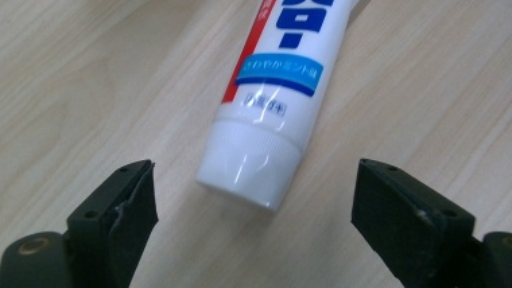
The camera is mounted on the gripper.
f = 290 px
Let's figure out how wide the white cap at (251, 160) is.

3.3 centimetres.

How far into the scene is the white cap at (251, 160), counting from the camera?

10.4 centimetres.

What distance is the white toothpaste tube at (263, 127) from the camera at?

10.5 centimetres.

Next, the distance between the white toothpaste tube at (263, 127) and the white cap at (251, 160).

1.3 centimetres.

